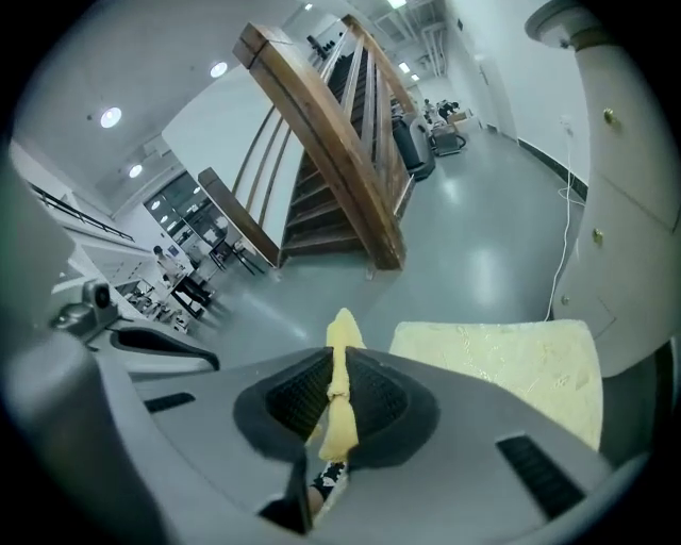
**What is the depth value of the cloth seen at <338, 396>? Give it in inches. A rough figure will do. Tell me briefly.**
The distance from the camera to the cloth seen at <338, 396> is 4 inches.

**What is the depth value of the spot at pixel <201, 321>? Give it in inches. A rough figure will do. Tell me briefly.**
The distance from the camera to the spot at pixel <201, 321> is 89 inches.

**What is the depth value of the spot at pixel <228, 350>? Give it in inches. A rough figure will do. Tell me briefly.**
The distance from the camera to the spot at pixel <228, 350> is 47 inches.

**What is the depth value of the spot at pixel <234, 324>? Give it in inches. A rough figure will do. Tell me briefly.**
The distance from the camera to the spot at pixel <234, 324> is 58 inches.

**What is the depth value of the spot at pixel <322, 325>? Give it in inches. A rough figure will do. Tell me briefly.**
The distance from the camera to the spot at pixel <322, 325> is 34 inches.

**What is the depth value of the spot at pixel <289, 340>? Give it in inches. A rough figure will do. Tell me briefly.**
The distance from the camera to the spot at pixel <289, 340> is 36 inches.

